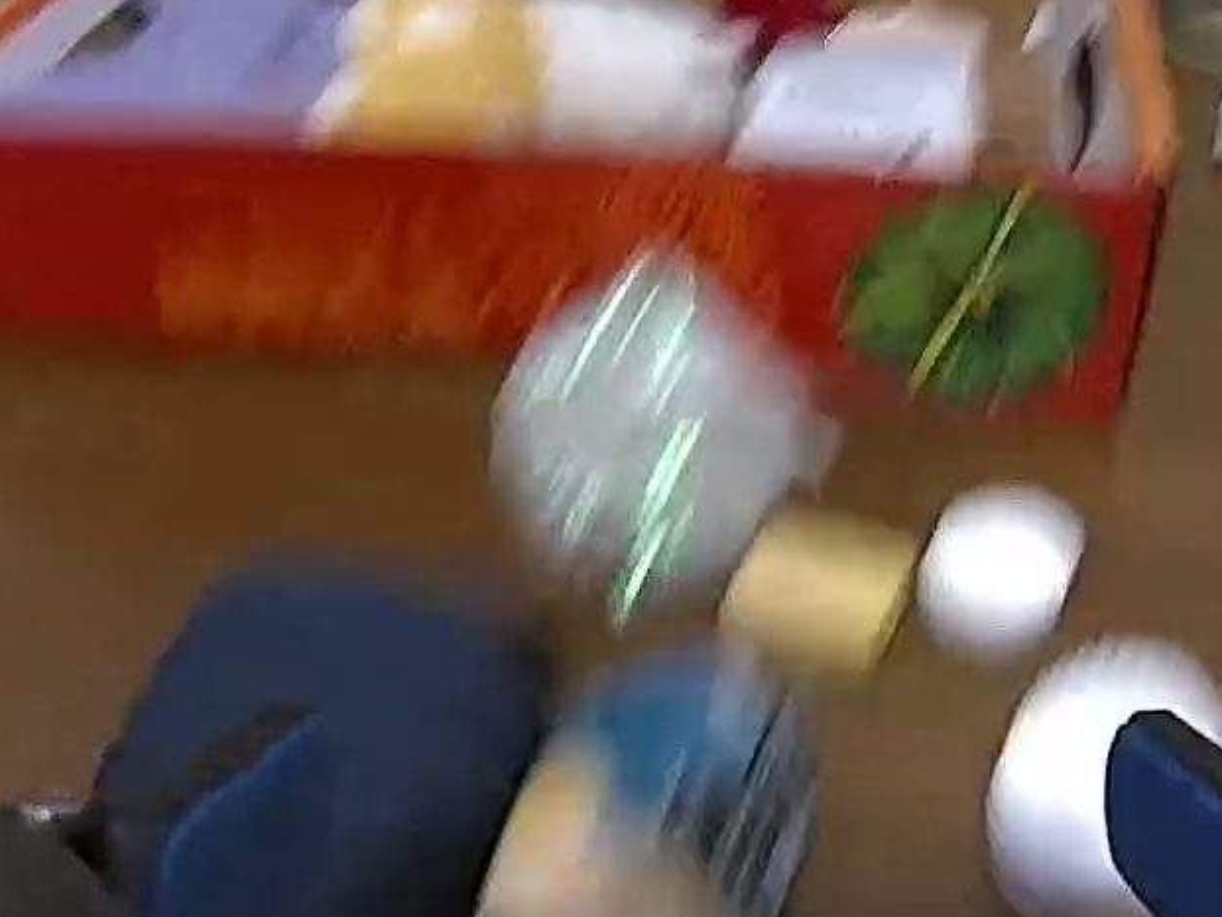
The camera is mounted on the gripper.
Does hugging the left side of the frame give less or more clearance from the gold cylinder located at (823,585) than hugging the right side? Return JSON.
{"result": "more"}
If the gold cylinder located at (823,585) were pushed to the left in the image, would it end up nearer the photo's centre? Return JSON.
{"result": "yes"}
